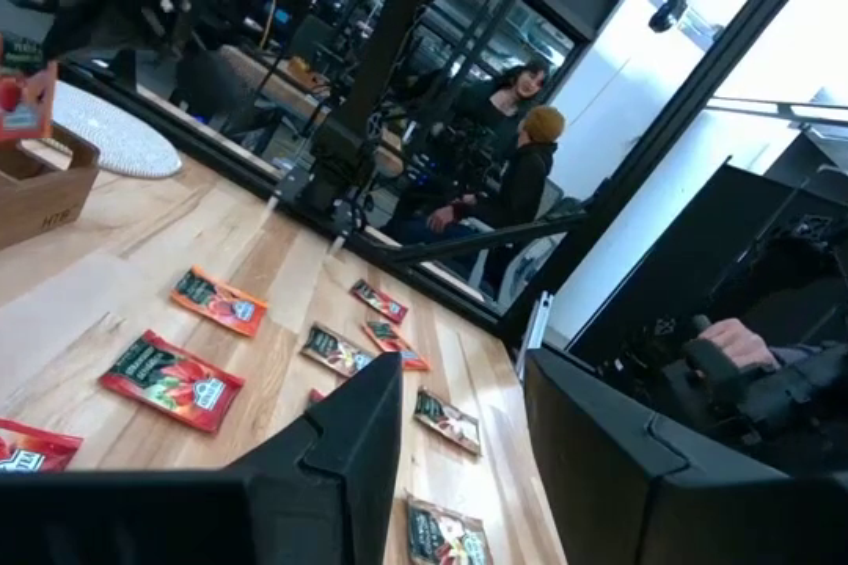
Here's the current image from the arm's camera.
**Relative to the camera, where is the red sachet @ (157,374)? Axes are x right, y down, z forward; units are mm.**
[-169, 56, 326]

